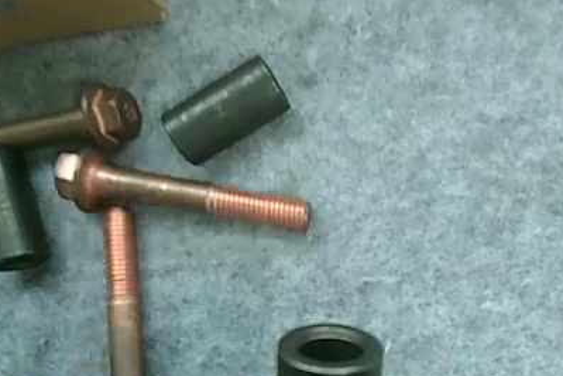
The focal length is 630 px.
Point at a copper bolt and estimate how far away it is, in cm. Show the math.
Location: (92, 183)
Edges: (57, 174), (305, 229)
Size in the image = sqrt((305 - 57)**2 + (229 - 174)**2) = 254 px
Actual size ~ 7.4 cm
Depth = focal length * actual size / size in the image = 630 * 7.4 / 254 = 18.4 cm
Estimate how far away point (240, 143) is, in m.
0.196
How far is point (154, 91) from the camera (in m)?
0.201
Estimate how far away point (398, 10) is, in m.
0.192
